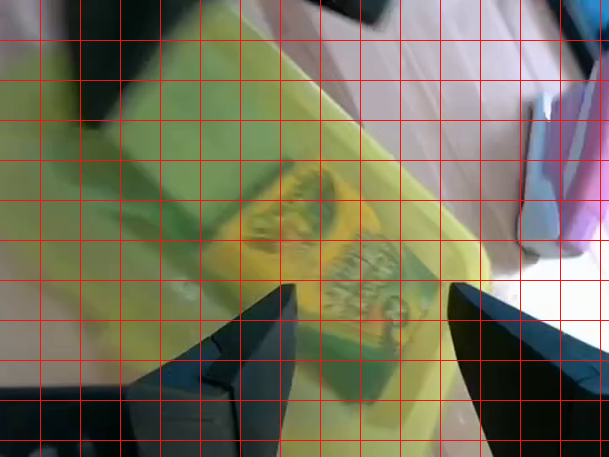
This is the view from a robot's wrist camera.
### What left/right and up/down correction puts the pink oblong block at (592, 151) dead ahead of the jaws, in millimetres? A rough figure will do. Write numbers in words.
right one hundred seventy-six millimetres, up five millimetres

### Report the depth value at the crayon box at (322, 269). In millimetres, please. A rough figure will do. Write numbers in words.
two hundred twenty-seven millimetres

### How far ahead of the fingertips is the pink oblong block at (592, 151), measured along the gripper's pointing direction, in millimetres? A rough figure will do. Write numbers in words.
two hundred six millimetres

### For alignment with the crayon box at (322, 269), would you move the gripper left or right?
left

